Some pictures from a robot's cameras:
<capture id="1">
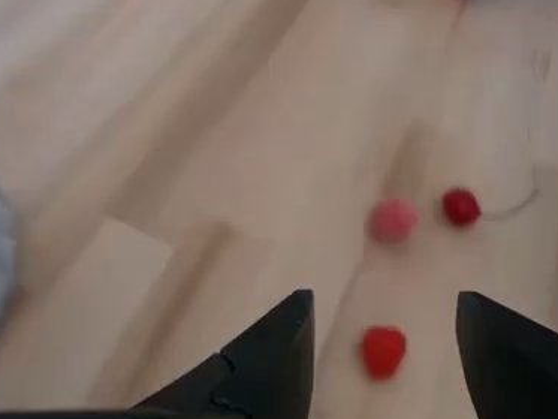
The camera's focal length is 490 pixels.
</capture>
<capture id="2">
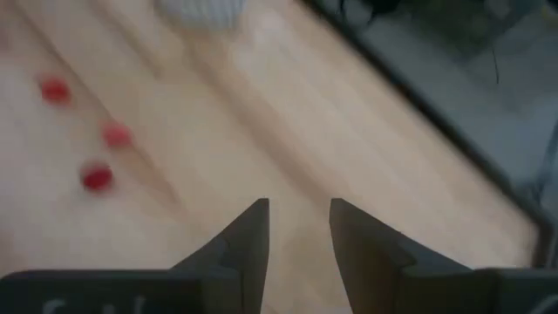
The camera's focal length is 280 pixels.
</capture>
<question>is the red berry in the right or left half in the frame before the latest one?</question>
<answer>Right.</answer>
